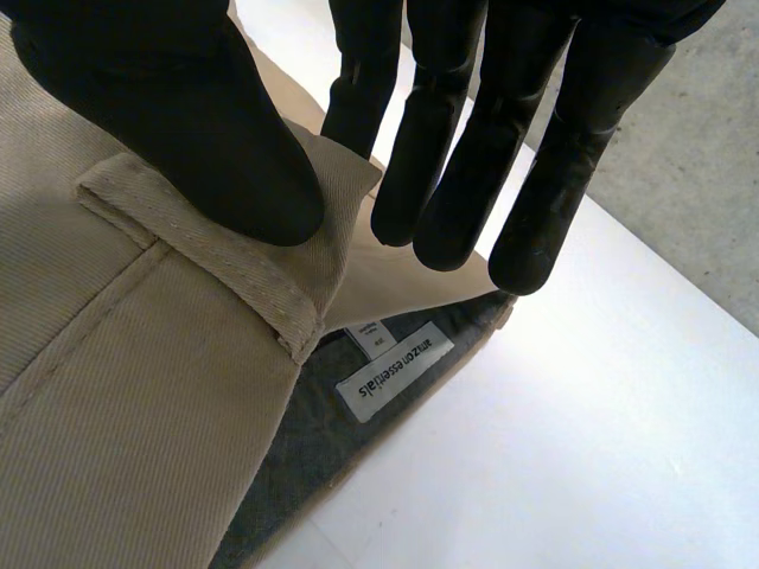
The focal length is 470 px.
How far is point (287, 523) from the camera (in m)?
0.136
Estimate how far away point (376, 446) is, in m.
0.168
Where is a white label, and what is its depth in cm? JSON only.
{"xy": [381, 379], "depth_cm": 18.9}
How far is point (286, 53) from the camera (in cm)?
40.1
